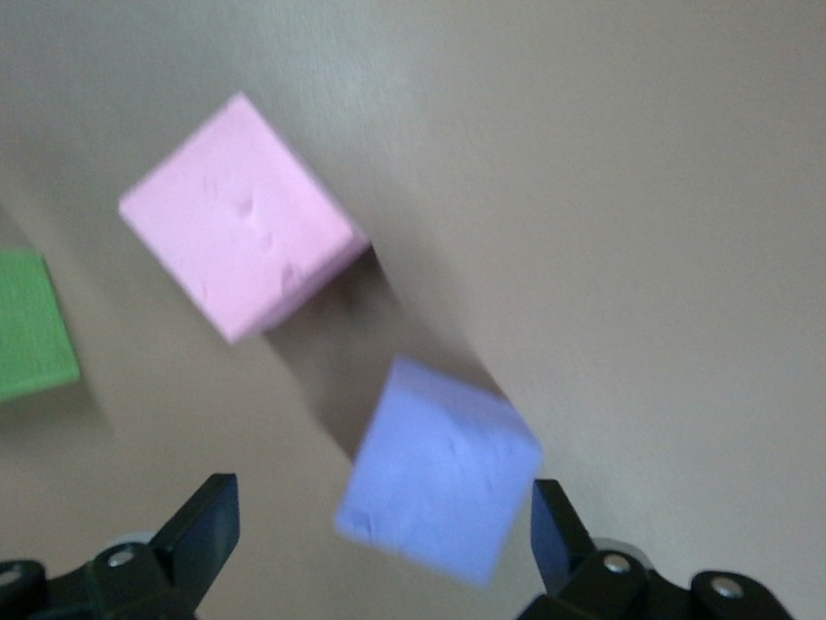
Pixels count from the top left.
Is the distance from the gripper's pointing line to the purple block seen at (448,459) at most 40 mm? Write 1 for yes and 0 for no.
Answer: 1
Assuming the fingertips can cover 300 mm in a straight line, is the green cube seen at (39,361) too far for them to reach? Write 1 for yes and 0 for no.
Answer: 0
Can you tell me if the green cube seen at (39,361) is right or left of the pink block seen at (230,213) in this shot?
Answer: left
